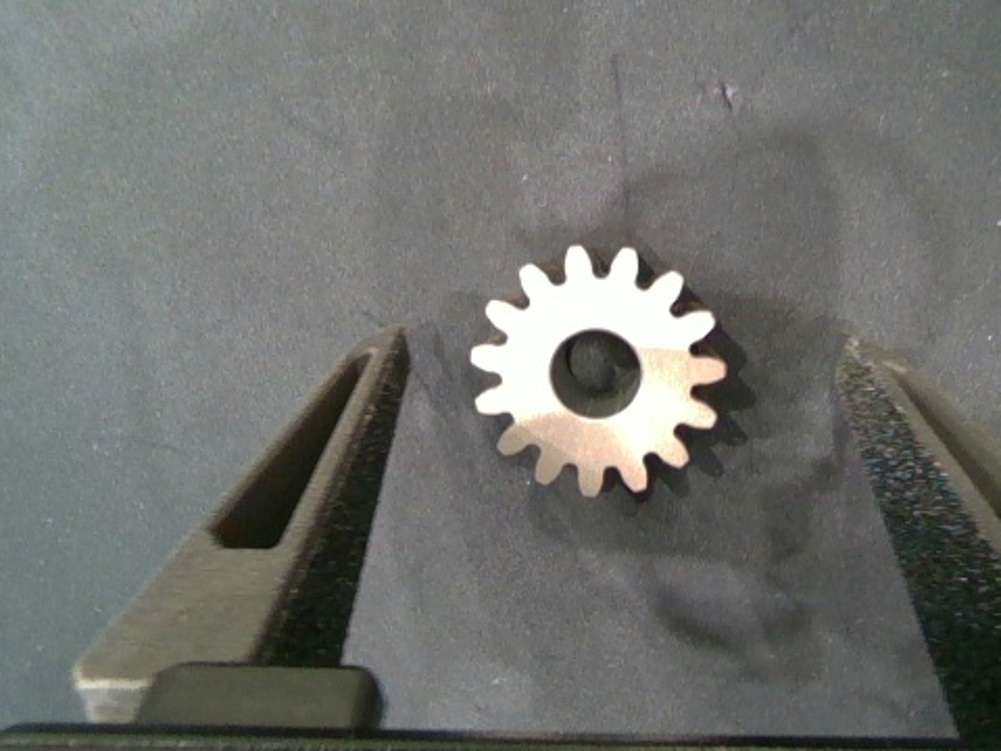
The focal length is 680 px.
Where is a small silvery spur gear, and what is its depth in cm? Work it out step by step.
Location: (593, 424)
Edge pixels: (501, 379), (715, 358)
Size in pixels = √((715 - 501)² + (379 - 358)²) = 215 px
Actual size ≈ 3.6 cm
Depth = focal length × actual size / size in pixels = 680 × 3.6 / 215 = 11.4 cm
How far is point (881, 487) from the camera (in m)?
0.105
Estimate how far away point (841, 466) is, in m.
0.136
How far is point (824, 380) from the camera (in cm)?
13.3
